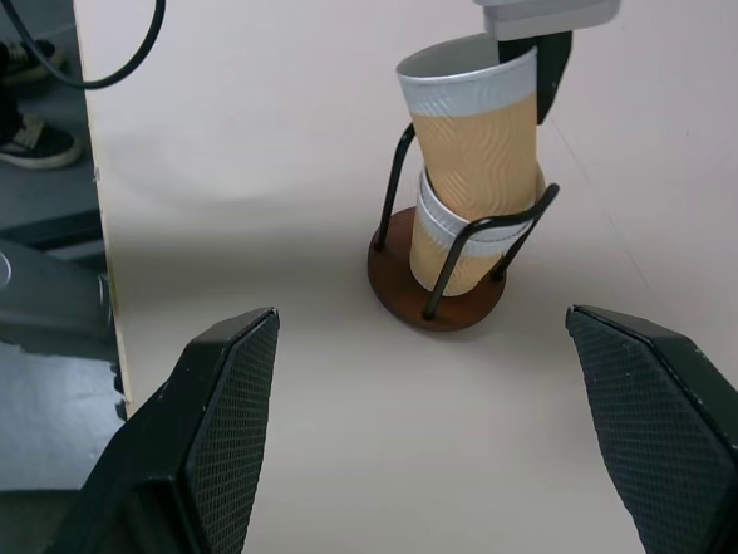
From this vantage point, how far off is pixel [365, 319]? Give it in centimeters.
35.2 centimeters.
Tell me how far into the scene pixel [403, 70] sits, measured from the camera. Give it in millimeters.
230 millimeters.
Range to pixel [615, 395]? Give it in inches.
3.4 inches.
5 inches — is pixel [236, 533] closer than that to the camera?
Yes.
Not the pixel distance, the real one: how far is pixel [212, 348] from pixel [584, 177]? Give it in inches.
16.8 inches.
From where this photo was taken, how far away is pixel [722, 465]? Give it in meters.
0.061 meters.
